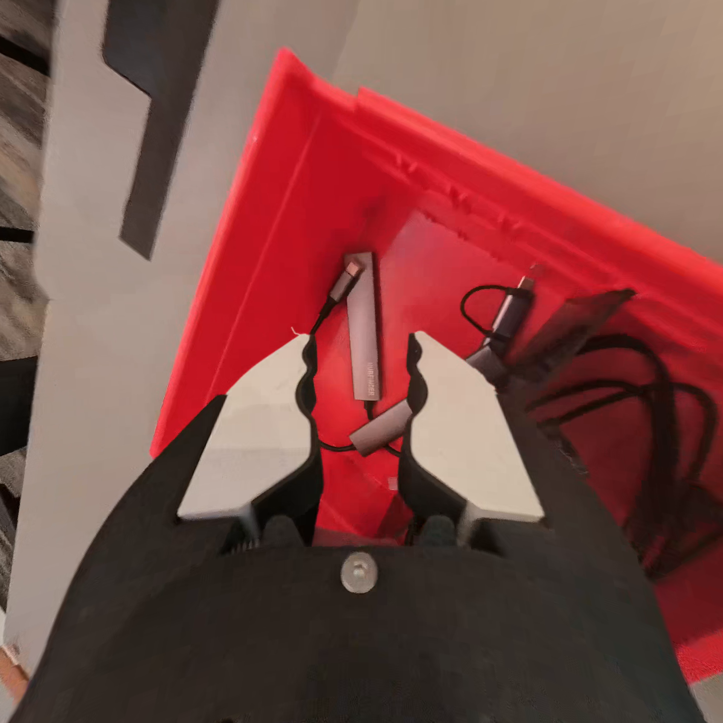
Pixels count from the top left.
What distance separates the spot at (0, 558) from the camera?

283 cm.

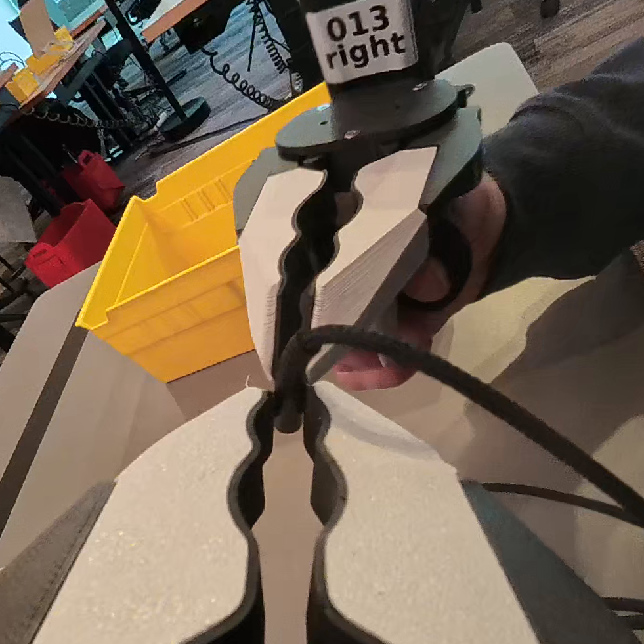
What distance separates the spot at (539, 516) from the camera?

26 cm.

